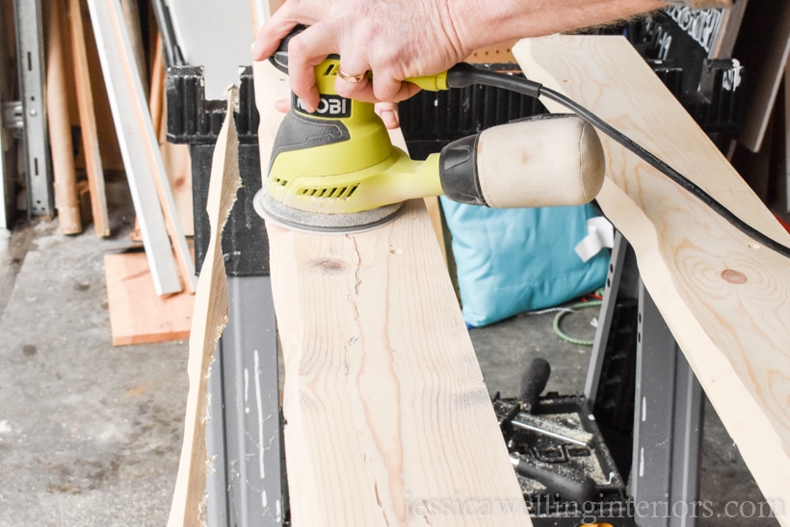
The z-distance from the camera to the orbital sander is 42.5 inches.
Of the point at (358, 137) and the blue cushion, the one with the larger depth is the blue cushion.
The z-distance from the camera to the point at (388, 344) is 37.4 inches.
